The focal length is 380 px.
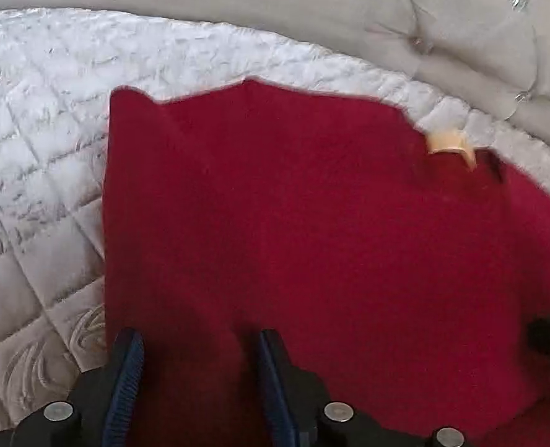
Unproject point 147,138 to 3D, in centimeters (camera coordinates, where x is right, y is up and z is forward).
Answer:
(-5.2, 3.6, 14.9)

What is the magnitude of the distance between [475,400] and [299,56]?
283mm

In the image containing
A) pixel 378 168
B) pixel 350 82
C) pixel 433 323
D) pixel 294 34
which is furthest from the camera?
pixel 294 34

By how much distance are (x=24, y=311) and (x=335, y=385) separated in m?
0.119

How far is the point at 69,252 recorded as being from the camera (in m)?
0.141

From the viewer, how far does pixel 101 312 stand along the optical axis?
131mm

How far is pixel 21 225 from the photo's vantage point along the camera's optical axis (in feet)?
0.461

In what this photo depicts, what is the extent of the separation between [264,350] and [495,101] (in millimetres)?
428

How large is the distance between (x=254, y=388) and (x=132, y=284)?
0.174 feet

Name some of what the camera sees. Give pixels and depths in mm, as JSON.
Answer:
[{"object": "red cloth", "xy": [324, 261], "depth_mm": 151}, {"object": "small tan tag", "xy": [451, 142], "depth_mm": 258}]

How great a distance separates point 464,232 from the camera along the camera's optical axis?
191 millimetres

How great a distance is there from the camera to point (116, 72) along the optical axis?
22.6 centimetres

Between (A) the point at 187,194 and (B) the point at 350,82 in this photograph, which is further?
(B) the point at 350,82

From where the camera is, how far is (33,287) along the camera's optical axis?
0.127 metres

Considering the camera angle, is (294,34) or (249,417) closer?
(249,417)

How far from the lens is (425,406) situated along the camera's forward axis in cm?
12.7

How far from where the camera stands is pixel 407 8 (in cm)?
30.8

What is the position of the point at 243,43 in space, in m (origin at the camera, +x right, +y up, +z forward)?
(-0.022, 0.153, 0.298)
